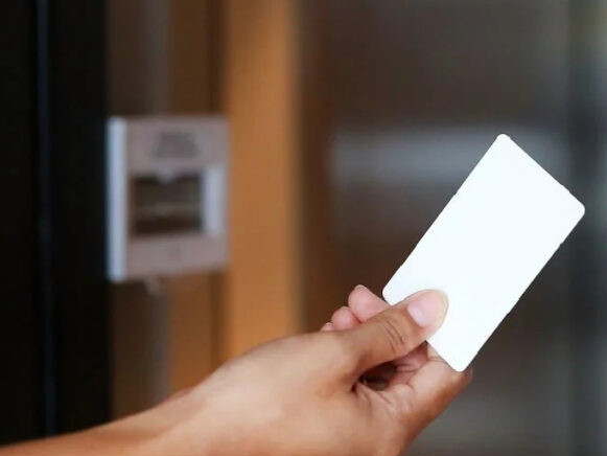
Width across the white access card at 488,246, please. [m] -> 0.048 meters.
What would the white access card at 488,246 measure tip to tip in m? -> 0.089 meters.
How far is the white access card at 488,246 from me, looking through this camera in m? -> 0.907 meters.
